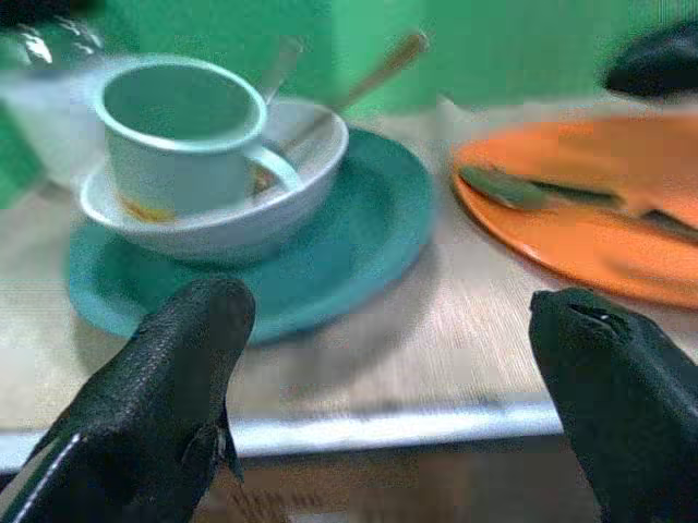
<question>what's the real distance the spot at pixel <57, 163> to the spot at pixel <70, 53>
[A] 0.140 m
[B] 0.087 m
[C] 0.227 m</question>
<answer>[B]</answer>
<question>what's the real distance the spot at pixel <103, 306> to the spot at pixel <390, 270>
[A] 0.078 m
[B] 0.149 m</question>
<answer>[B]</answer>
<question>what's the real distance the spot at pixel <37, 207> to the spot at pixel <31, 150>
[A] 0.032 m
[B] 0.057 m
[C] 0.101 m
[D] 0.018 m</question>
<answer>[B]</answer>
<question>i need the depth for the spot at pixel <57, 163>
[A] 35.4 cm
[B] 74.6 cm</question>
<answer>[A]</answer>
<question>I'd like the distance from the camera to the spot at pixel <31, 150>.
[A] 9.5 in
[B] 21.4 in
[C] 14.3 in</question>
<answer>[C]</answer>
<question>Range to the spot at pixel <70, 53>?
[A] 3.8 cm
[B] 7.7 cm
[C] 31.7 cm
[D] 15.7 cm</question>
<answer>[C]</answer>
